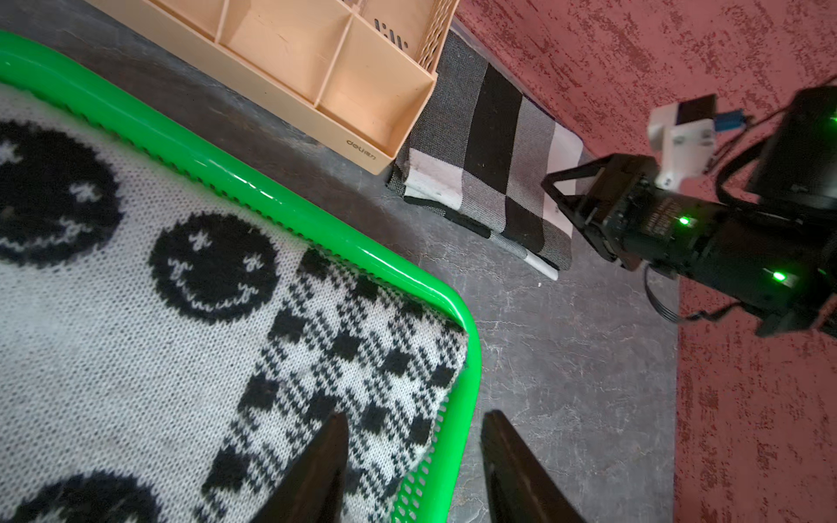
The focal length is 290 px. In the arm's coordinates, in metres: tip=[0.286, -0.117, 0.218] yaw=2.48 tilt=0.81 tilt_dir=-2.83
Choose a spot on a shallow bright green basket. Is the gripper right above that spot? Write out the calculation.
Shallow bright green basket: at (109, 104)
Going straight down, the gripper lands at: (323, 366)
Gap right in the picture ≈ -0.122 m
Gap up in the picture ≈ 0.137 m
Picture right, in the arm's axes = (cos(yaw), sin(yaw)) = (cos(2.48), sin(2.48)) = (-0.789, 0.614)
Picture up, in the arm's axes = (-sin(yaw), cos(yaw)) = (-0.614, -0.789)
Move = gap right · picture right + gap up · picture up = -0.122 · (-0.789, 0.614) + 0.137 · (-0.614, -0.789) = (0.012, -0.183) m
Goal = tip + move = (0.286, -0.117) + (0.012, -0.183) = (0.298, -0.300) m
Distance to move = √(0.012² + (-0.183)²) = 0.183 m
Lined up (within 0.02 m)? 0.183 ≥ 0.02, so no
